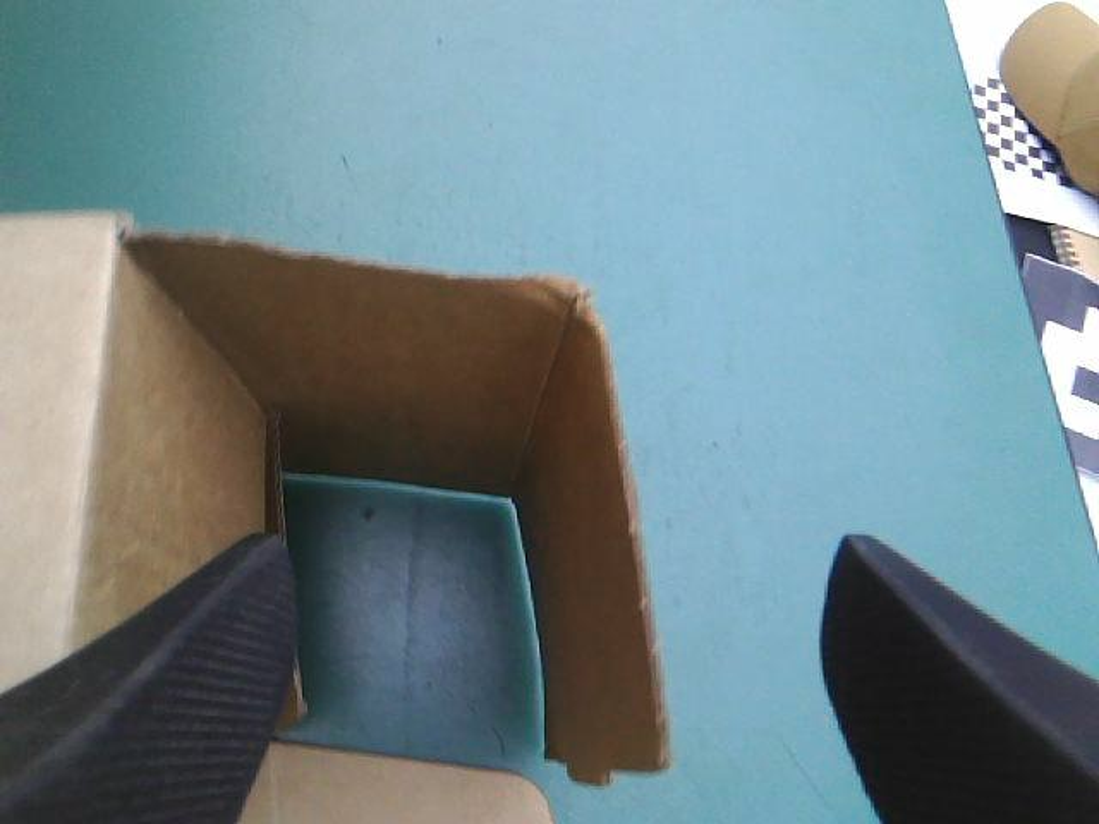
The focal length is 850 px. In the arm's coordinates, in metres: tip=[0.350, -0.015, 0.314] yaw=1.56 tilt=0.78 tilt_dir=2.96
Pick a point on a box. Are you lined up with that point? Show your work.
Box: pixel (412, 369)
Spot straight below the gripper: (444, 683)
Gap right in the image: about -0.023 m
Gap up in the image: about 0.084 m
Image right, in the arm's axes = (cos(yaw), sin(yaw)) = (cos(1.56), sin(1.56)) = (0.011, 1.000)
Image up, in the arm's axes = (-sin(yaw), cos(yaw)) = (-1.000, 0.011)
Move = gap right * image right + gap up * image up = -0.023 * (0.011, 1.000) + 0.084 * (-1.000, 0.011) = (-0.084, -0.022) m
Goal = tip + move = (0.350, -0.015) + (-0.084, -0.022) = (0.266, -0.037) m
Length of the move = sqrt((-0.084)^2 + (-0.022)^2) = 0.087 m
Lined up (within 0.02 m)? 0.087 >= 0.02, so no
